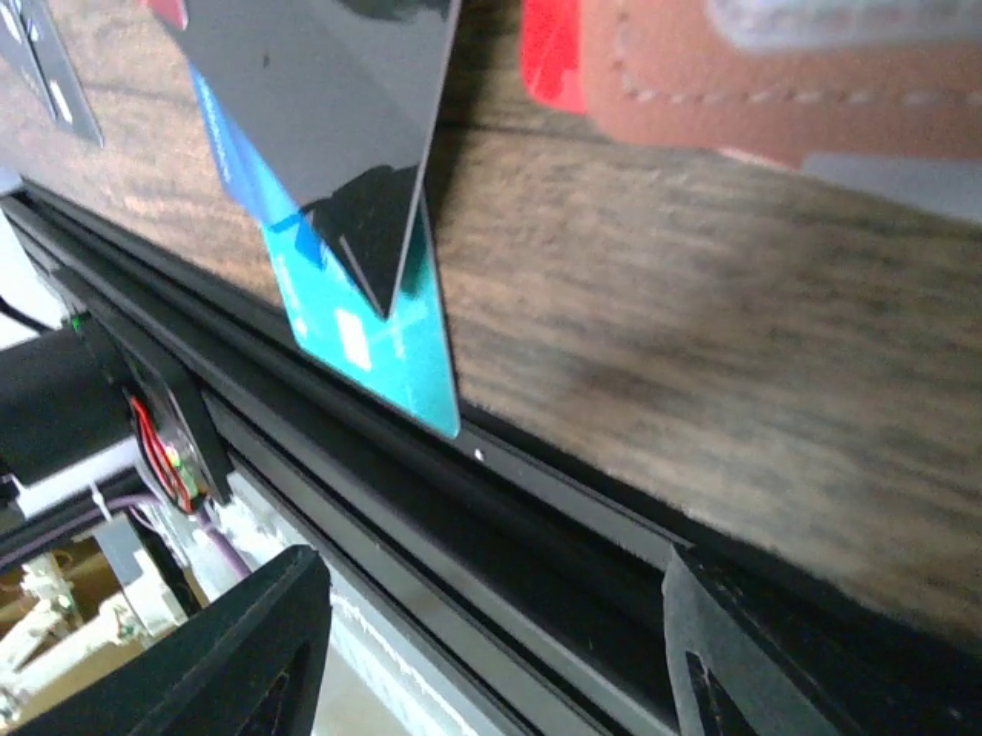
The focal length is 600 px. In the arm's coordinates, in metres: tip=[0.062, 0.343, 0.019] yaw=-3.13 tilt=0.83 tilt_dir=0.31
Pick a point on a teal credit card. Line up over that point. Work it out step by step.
Teal credit card: pixel (396, 356)
Going straight down, the gripper lands at: (600, 497)
Error right in the picture ~ -0.030 m
Error up in the picture ~ 0.026 m
Picture right, in the arm's axes = (cos(yaw), sin(yaw)) = (cos(-3.13), sin(-3.13)) = (-1.000, -0.012)
Picture up, in the arm's axes = (-sin(yaw), cos(yaw)) = (0.012, -1.000)
Move = error right * picture right + error up * picture up = -0.030 * (-1.000, -0.012) + 0.026 * (0.012, -1.000) = (0.030, -0.026) m
Target = tip + move = (0.062, 0.343) + (0.030, -0.026) = (0.092, 0.317) m
Distance to move = sqrt(0.030**2 + (-0.026)**2) = 0.040 m
Lined up to begin with (within 0.02 m)? 0.040 >= 0.02, so no
